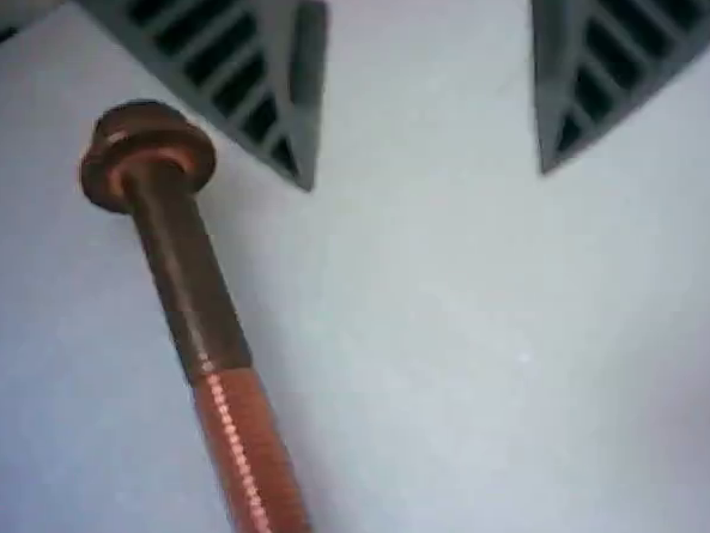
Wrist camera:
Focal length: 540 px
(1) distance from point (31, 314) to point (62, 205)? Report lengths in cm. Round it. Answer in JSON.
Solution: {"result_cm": 5}
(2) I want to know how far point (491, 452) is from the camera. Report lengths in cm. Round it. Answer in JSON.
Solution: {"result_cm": 23}
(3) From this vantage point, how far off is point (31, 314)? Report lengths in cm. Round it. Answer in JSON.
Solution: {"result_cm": 20}
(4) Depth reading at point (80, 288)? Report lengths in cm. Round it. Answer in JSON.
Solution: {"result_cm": 19}
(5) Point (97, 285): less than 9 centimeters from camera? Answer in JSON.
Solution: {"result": false}
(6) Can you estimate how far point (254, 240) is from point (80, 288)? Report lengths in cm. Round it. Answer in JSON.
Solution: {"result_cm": 7}
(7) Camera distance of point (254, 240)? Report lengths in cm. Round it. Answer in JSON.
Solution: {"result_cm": 19}
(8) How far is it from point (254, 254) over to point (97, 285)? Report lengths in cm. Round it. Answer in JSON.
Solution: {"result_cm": 6}
